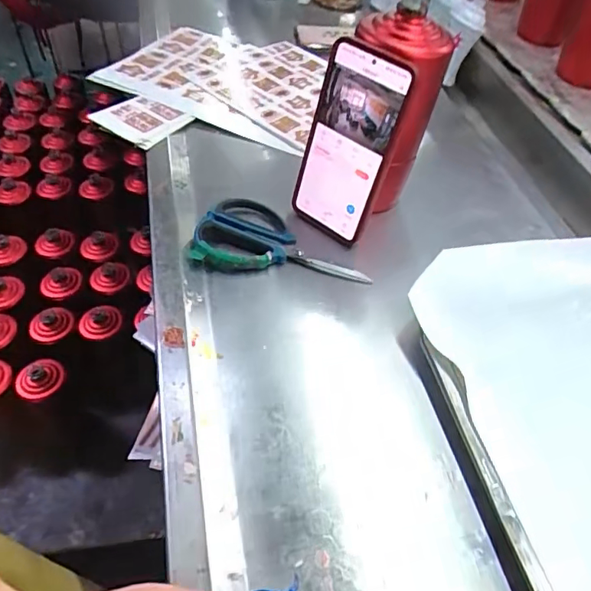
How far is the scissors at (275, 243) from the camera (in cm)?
47.9
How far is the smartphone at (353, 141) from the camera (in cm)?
45.7
